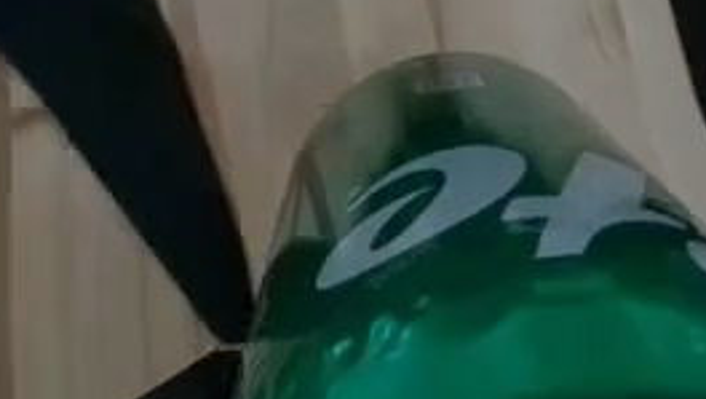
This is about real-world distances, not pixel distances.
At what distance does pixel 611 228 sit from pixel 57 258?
41.8 cm

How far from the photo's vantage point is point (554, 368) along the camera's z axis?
0.195ft

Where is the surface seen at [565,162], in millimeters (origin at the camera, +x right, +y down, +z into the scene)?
(22, -4, 86)

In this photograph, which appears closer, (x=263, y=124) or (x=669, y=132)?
(x=669, y=132)

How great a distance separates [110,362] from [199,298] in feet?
1.07

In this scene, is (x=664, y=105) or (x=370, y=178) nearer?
(x=370, y=178)

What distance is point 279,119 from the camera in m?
0.45

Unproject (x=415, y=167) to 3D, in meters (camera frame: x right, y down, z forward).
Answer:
(0.007, -0.003, 0.092)

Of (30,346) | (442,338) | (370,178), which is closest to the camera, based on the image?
(442,338)

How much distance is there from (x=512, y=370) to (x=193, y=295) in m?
0.07

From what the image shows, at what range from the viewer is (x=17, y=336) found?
44.4 centimetres

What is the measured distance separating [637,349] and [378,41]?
403 millimetres

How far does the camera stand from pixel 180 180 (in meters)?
0.12

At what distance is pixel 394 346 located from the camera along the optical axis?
6.4cm

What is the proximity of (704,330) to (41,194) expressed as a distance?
1.466ft

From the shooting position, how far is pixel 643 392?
0.192 ft

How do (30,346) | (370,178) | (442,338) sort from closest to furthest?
(442,338) → (370,178) → (30,346)

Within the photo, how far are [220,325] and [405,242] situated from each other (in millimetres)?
52

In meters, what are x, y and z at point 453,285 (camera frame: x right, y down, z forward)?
(0.008, 0.007, 0.067)

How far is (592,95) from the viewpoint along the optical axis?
414mm

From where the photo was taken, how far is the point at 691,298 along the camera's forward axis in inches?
2.55

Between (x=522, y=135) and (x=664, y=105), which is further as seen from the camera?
(x=664, y=105)

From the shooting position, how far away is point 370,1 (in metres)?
0.46
